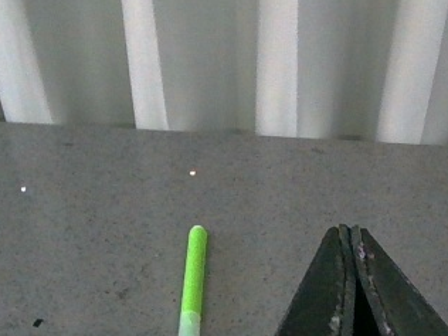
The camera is 34.6cm above the work surface.
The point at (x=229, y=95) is 3.5cm above the work surface.
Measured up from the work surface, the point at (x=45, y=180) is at 0.0cm.
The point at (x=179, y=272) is 0.0cm above the work surface.
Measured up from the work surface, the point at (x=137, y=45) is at 11.0cm.
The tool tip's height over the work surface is 27.7cm.
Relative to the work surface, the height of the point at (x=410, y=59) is 10.8cm.
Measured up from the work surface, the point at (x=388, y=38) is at 12.3cm.
